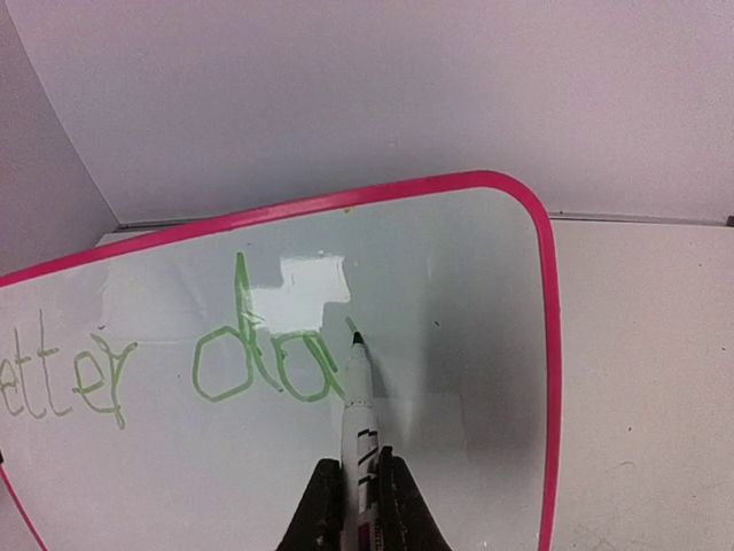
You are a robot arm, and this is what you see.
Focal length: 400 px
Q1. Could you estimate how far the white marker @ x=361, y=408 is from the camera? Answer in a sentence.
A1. From where the picture was taken, the white marker @ x=361, y=408 is about 10.8 centimeters away.

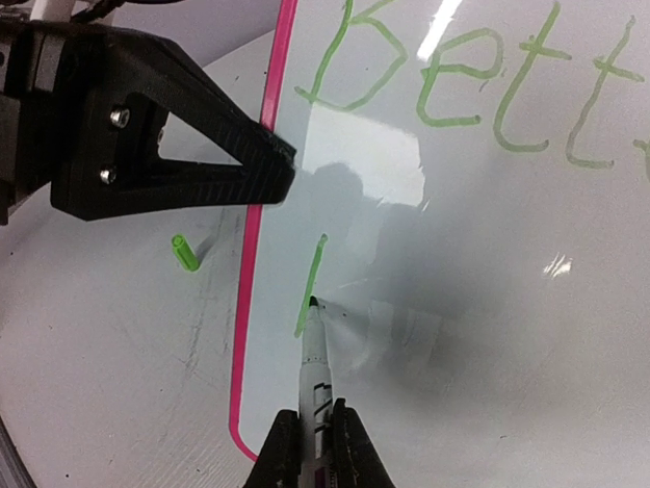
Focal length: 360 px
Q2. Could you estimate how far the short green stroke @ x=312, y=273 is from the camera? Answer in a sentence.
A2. From where the picture was taken, the short green stroke @ x=312, y=273 is about 13.7 centimeters away.

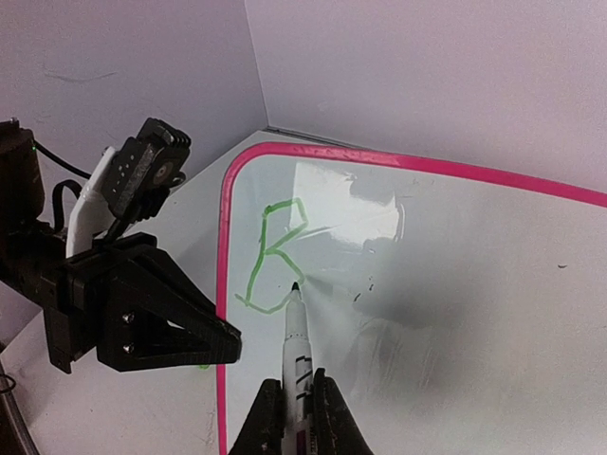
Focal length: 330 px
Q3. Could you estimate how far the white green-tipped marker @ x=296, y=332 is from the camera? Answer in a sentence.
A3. From where the picture was taken, the white green-tipped marker @ x=296, y=332 is about 11.4 centimeters away.

